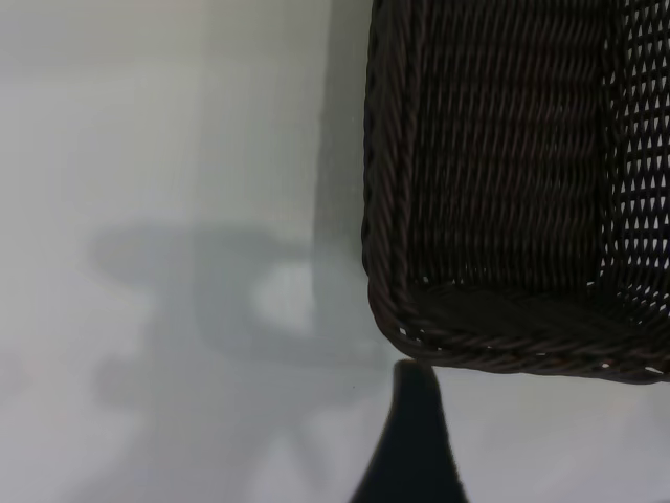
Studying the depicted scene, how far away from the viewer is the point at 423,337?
0.877ft

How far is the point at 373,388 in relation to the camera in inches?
14.61

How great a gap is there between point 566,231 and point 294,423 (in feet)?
0.64

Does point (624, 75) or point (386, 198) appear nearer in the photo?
point (386, 198)

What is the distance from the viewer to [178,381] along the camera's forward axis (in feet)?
1.15

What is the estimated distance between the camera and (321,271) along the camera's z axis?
365 millimetres

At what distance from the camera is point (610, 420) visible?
399 mm

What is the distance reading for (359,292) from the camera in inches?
14.54

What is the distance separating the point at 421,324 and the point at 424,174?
0.12 m

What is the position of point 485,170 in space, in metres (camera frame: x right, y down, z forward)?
(0.082, -0.051, 0.370)

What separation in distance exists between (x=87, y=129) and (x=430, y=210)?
191mm

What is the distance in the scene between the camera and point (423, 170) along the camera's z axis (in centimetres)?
36.5

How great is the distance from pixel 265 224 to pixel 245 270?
0.03m

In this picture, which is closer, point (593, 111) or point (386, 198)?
point (386, 198)

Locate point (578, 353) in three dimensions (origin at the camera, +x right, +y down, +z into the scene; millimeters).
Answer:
(103, 41, 283)

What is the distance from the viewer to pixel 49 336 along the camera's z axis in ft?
1.11

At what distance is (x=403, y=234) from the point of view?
0.27 meters

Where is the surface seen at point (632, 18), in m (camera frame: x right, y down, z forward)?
(0.165, -0.137, 0.369)

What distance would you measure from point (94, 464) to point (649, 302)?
0.999 ft

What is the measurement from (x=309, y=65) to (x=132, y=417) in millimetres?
217
